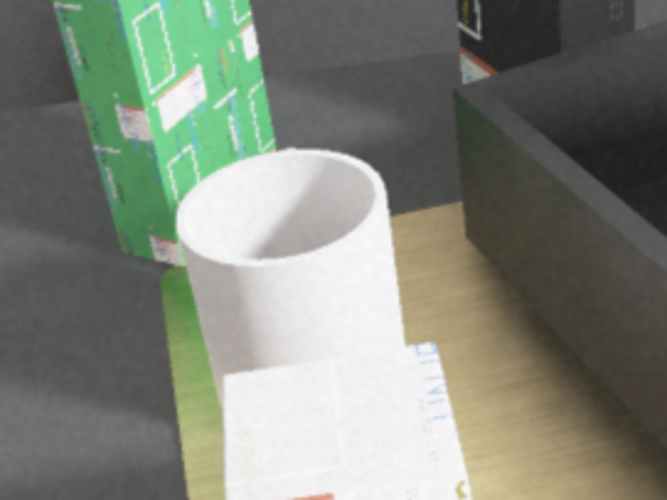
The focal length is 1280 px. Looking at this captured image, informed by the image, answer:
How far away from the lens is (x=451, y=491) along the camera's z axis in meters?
0.339

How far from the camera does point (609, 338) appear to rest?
46.7 cm

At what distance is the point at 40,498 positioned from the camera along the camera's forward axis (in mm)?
476

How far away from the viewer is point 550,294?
506 mm

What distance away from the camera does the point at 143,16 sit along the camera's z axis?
0.529m

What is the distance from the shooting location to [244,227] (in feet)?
1.644

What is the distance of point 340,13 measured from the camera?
94.2 centimetres
